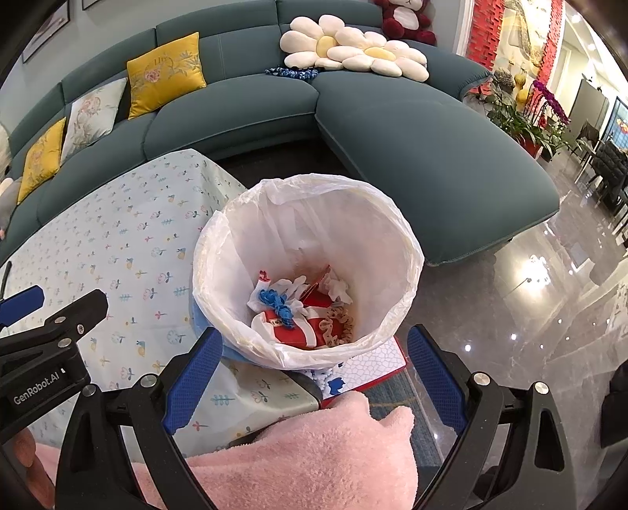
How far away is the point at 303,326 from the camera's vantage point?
38.1cm

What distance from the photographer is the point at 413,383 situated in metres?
0.583

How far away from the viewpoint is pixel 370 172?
22.59 inches

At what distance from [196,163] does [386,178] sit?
42.0 cm

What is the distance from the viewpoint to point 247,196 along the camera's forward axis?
0.309 meters

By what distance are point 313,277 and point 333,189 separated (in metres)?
0.177

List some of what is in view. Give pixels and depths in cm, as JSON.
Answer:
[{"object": "trash", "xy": [302, 314], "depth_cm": 39.4}, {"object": "bin", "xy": [408, 251], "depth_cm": 26.7}]

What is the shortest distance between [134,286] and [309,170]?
963 millimetres

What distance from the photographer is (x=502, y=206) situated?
1.458ft

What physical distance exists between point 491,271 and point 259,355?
0.975 meters

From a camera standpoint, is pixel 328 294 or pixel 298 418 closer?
pixel 298 418

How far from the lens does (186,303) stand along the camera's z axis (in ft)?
0.829

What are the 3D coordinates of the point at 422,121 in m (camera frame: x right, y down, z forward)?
(0.313, -0.417, 0.573)

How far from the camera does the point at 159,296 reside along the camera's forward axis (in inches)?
10.18

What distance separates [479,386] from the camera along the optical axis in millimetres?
64

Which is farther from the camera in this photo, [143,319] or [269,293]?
[269,293]

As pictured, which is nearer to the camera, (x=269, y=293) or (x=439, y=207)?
(x=269, y=293)

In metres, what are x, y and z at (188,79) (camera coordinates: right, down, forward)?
(-0.593, -0.860, 0.777)
